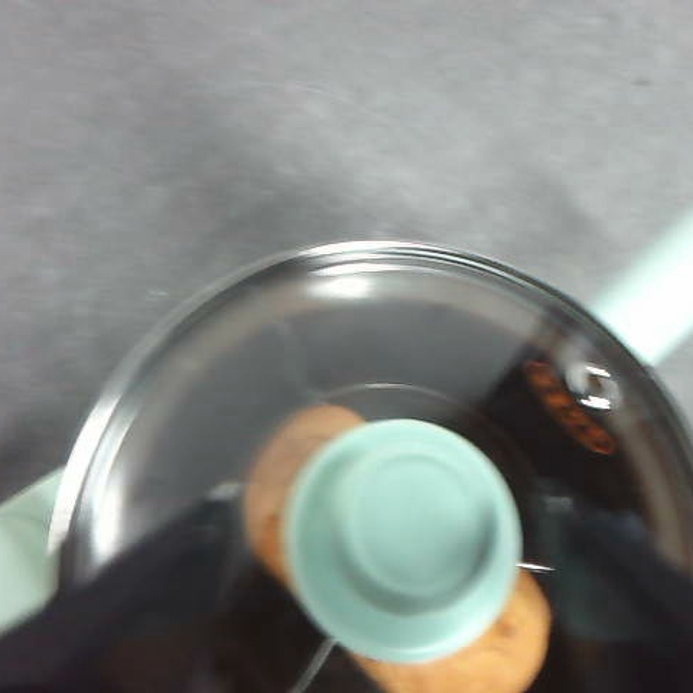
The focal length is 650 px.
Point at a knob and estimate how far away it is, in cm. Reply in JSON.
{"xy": [404, 539], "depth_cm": 11.8}
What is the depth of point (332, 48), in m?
0.384
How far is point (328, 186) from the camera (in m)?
0.353
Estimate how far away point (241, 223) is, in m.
0.343
